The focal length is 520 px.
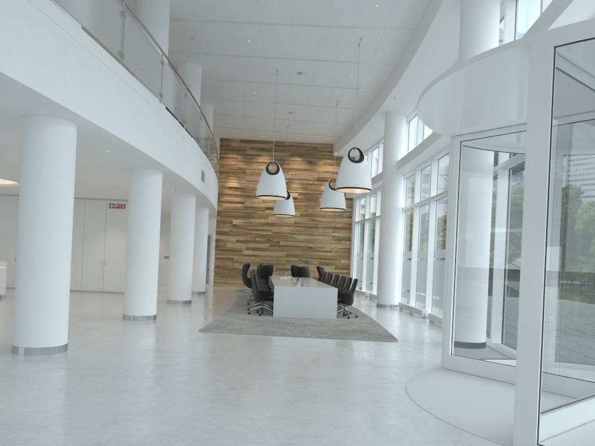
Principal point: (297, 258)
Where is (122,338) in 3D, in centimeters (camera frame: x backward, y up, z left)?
(-823, -127, 280)

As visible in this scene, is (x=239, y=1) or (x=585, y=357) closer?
(x=585, y=357)

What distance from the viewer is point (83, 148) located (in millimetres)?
8715

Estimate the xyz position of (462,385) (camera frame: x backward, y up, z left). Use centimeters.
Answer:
(-595, -147, -190)

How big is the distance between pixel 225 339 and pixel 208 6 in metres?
7.19

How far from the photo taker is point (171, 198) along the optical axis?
52.8 feet

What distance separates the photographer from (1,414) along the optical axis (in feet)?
13.9

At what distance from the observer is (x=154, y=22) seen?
34.2ft

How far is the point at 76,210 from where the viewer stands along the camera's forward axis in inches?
667

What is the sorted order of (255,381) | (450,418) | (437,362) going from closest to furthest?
(450,418), (255,381), (437,362)

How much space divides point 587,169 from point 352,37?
972 cm

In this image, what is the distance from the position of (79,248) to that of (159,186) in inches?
304

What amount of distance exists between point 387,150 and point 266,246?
8785 mm

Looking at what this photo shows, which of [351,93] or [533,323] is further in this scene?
[351,93]

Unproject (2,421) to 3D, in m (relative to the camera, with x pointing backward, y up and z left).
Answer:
(-4.07, -1.28, 2.33)

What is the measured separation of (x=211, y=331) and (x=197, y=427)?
519 cm

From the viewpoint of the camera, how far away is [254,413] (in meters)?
4.56

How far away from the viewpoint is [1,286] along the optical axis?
1361 centimetres

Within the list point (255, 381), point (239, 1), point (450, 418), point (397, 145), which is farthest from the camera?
point (397, 145)

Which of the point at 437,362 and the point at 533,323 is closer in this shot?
the point at 533,323

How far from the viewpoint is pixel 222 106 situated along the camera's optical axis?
1832 cm

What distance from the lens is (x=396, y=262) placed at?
16.1 metres

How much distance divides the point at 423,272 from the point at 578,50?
439 inches
